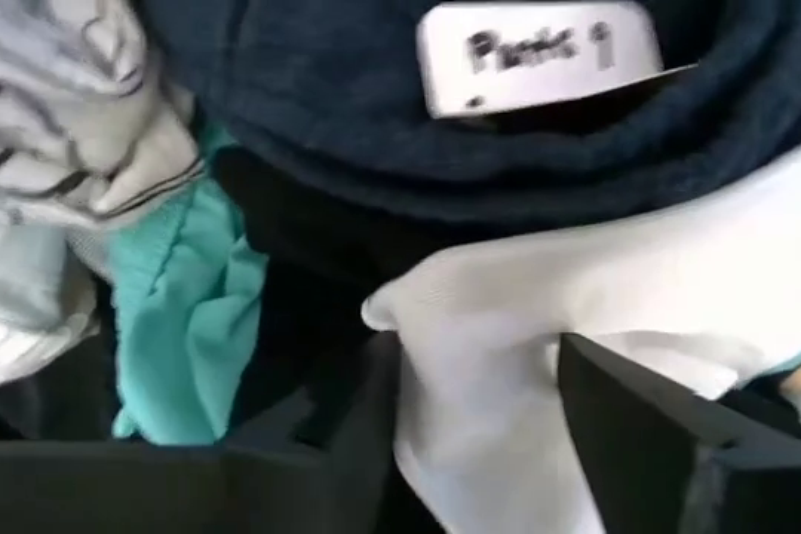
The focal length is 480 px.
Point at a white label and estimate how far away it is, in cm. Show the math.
Pixel: (512, 57)
Endpoints: (420, 60), (659, 57)
Apparent span = sqrt((659 - 420)^2 + (60 - 57)^2) = 239 px
Actual span ≈ 4.6 cm
Distance = focal length * actual span / apparent span = 480 * 4.6 / 239 = 9.2 cm
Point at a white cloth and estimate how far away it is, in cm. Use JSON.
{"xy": [706, 284], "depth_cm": 11.3}
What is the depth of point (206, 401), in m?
0.11
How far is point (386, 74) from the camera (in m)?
0.09
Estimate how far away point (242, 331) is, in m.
0.12
